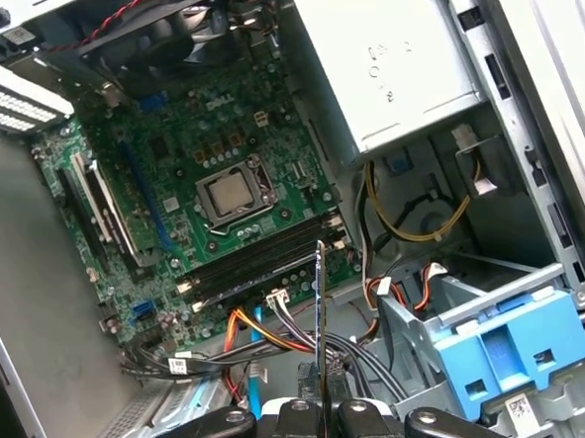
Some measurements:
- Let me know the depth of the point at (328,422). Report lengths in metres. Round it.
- 0.12 meters
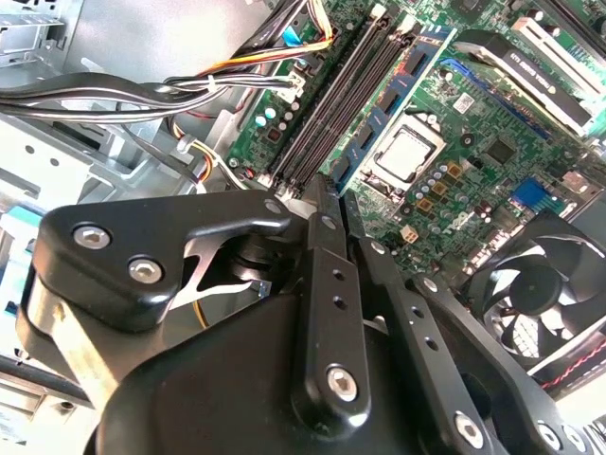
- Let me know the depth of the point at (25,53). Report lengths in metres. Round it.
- 0.25 meters
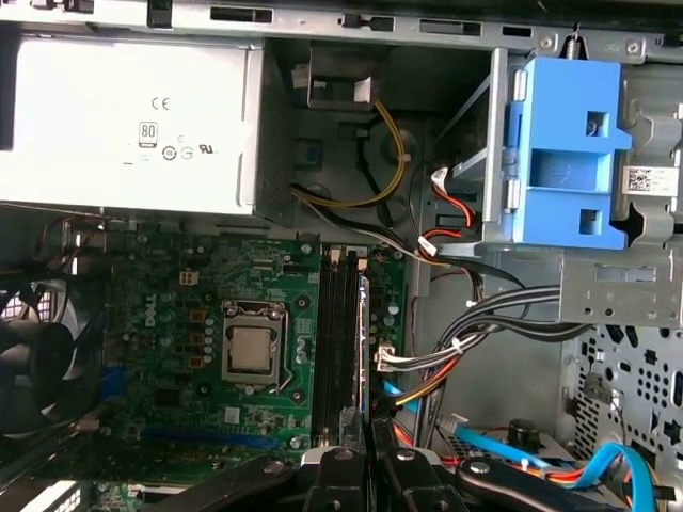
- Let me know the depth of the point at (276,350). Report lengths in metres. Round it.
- 0.33 meters
